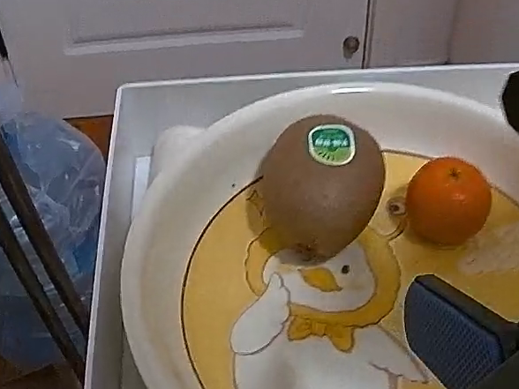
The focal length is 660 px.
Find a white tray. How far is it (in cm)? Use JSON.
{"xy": [101, 273], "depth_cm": 22.9}
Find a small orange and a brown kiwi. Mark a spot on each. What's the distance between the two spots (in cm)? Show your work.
Small orange: pixel (448, 198), depth: about 25.6 cm
Brown kiwi: pixel (324, 185), depth: about 25.5 cm
Difference in the image plane: about 5.3 cm
Depth difference = 25.6 - 25.5 = 0.1 cm
Distance = sqrt(difference in the image plane^2 + depth difference^2) = sqrt(5.3^2 + 0.1^2) = 5.3 cm
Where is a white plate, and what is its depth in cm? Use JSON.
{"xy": [164, 229], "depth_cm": 25.7}
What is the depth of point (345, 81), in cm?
30.8
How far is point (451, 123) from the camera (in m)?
0.29
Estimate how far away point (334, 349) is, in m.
0.24
